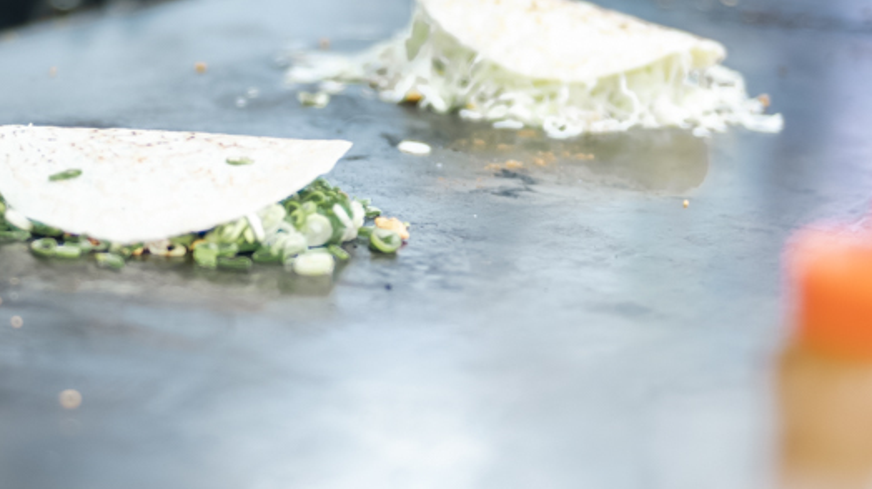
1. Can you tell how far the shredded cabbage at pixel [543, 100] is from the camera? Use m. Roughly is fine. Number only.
1.29
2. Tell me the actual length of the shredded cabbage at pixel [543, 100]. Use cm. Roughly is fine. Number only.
24
